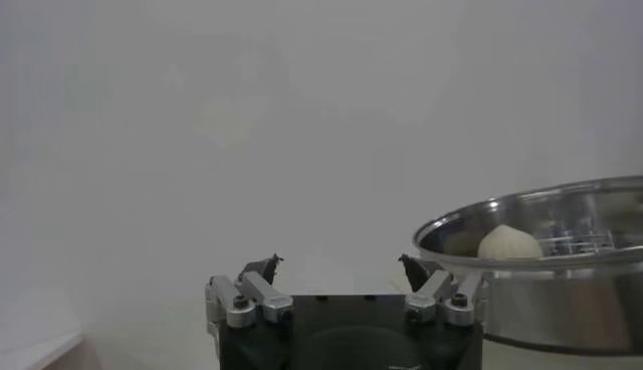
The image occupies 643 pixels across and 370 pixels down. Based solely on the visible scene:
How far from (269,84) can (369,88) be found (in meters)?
0.19

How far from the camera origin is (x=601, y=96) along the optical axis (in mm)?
665

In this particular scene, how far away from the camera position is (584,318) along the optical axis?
23.0 centimetres

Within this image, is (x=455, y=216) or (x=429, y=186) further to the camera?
(x=429, y=186)

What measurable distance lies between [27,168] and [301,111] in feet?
1.72

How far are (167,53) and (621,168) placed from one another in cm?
93.4

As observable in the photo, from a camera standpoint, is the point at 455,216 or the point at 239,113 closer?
the point at 455,216

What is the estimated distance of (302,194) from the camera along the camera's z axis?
0.65m

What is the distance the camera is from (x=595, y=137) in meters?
0.67

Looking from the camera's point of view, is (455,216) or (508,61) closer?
(455,216)

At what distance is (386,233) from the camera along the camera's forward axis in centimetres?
66.4

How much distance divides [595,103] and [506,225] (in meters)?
0.42

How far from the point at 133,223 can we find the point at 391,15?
2.098 feet

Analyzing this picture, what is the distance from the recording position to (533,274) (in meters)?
0.24

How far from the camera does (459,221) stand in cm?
46.5

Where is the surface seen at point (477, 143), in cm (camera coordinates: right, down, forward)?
(31.0, -8.6, 65.9)

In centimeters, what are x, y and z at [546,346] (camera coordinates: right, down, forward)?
(16.7, 12.0, 24.5)

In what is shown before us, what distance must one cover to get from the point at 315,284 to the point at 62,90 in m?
0.60

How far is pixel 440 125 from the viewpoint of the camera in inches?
25.76

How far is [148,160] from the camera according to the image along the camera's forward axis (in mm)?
626

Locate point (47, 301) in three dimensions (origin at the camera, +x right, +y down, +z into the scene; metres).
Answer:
(-0.528, 0.220, 0.627)
